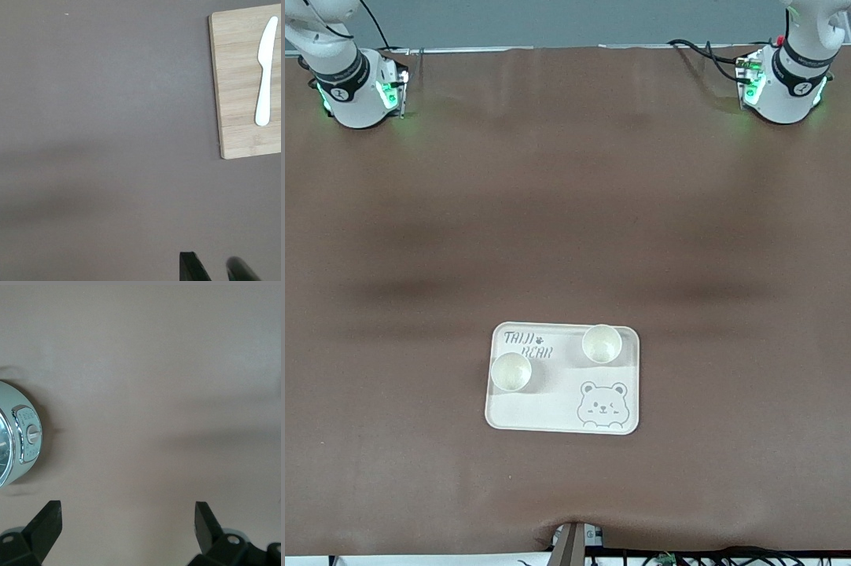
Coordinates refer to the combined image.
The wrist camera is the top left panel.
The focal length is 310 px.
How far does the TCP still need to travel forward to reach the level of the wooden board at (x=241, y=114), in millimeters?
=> 348
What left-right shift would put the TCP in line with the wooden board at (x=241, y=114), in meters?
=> 0.232 right
